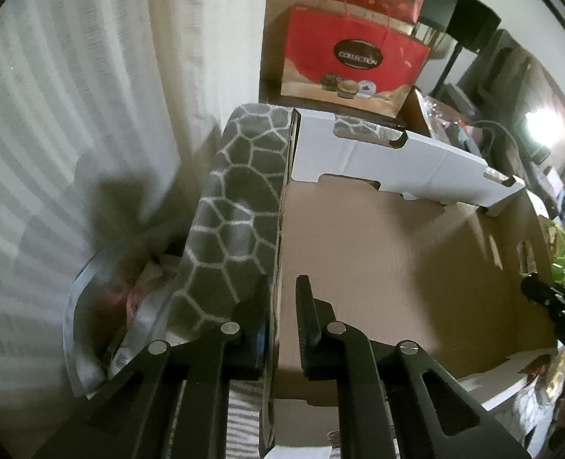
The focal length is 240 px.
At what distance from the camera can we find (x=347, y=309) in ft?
0.47

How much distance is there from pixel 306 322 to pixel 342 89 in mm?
577

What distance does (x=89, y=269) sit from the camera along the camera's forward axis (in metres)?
0.27

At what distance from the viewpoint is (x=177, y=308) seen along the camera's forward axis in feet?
0.45

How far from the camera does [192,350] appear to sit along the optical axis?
67mm

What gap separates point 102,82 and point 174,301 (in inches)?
8.64

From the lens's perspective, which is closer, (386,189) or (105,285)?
(386,189)

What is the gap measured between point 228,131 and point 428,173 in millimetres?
181

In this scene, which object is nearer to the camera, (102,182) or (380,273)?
(380,273)

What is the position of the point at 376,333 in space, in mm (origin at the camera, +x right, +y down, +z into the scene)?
(62, 69, 138)

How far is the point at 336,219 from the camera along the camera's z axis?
0.569 feet

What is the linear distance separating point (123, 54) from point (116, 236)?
0.28 m

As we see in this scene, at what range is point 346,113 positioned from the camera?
0.53m

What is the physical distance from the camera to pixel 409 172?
0.17 m

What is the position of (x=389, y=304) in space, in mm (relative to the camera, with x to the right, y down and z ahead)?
(74, 53, 148)

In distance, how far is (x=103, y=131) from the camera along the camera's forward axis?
19.8cm

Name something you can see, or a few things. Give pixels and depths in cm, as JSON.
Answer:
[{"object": "open cardboard box", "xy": [399, 262], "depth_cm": 16.2}, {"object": "round bin", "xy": [92, 302], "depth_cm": 28.9}, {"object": "red gift bag", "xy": [353, 71], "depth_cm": 44.5}, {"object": "grey honeycomb blanket", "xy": [237, 205], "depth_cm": 17.4}]

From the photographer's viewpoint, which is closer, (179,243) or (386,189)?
(386,189)
